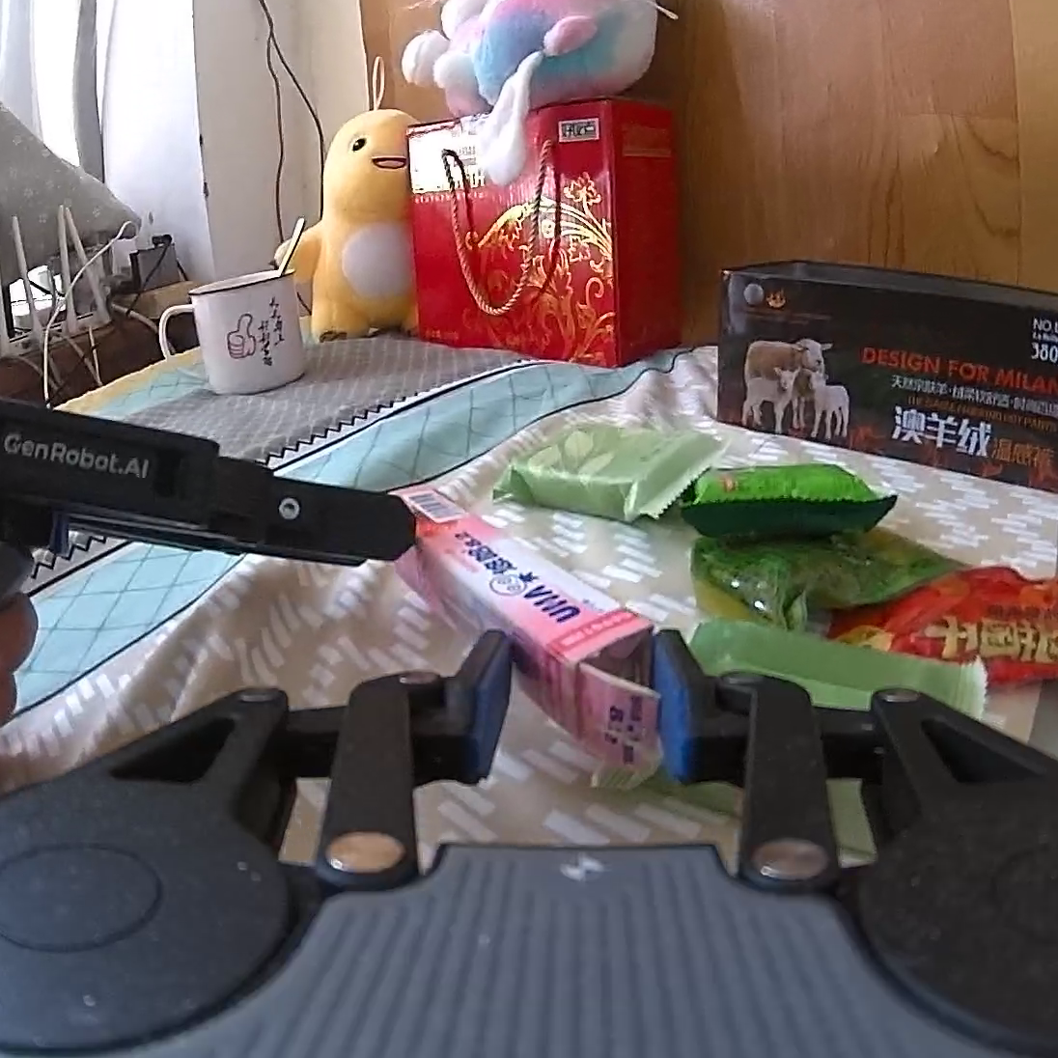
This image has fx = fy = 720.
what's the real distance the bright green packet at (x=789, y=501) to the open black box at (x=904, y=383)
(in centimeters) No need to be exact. 14 centimeters
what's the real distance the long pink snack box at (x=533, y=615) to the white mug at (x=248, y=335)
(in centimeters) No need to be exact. 45 centimeters
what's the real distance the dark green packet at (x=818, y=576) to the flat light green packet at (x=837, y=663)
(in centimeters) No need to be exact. 5 centimeters
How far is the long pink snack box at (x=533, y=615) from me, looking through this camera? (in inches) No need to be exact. 6 inches
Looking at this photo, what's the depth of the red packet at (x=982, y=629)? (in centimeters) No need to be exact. 18 centimeters
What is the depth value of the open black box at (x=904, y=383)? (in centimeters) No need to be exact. 32 centimeters
